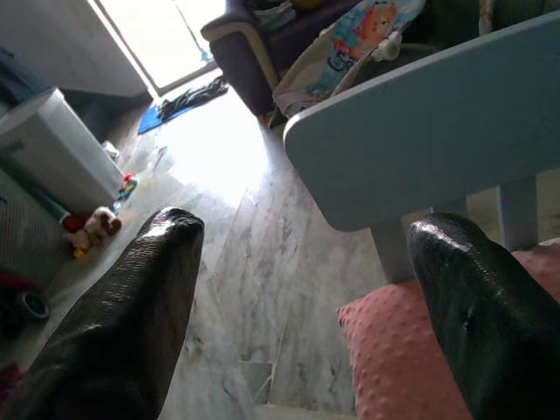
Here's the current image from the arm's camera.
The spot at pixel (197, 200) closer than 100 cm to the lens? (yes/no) No
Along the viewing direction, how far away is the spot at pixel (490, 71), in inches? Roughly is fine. 16 in or so.
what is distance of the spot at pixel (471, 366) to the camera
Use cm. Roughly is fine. Maybe 7 cm.
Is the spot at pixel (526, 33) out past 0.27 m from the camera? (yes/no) Yes
